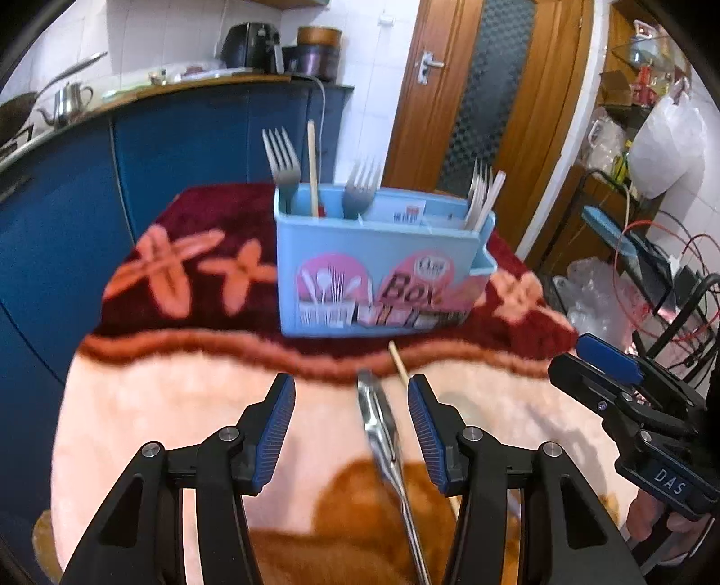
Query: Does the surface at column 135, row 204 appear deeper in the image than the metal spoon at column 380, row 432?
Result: yep
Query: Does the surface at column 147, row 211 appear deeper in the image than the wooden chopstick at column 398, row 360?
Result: yep
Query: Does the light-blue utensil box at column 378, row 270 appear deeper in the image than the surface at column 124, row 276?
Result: nope
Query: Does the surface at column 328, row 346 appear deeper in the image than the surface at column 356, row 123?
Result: nope
